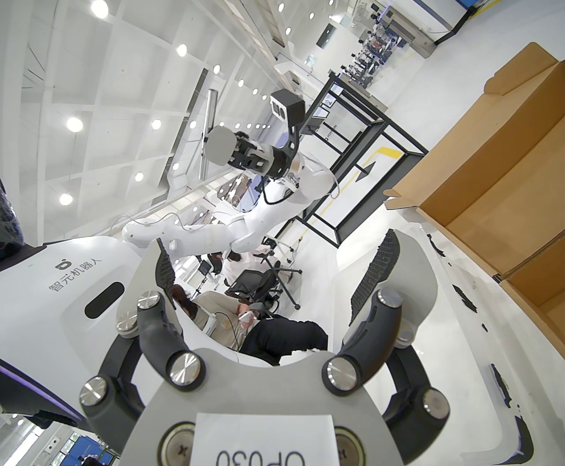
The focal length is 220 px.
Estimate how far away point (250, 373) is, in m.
0.06
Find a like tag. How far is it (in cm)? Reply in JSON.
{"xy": [265, 441], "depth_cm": 4.6}
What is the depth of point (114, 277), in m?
0.34
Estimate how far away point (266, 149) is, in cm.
37.1
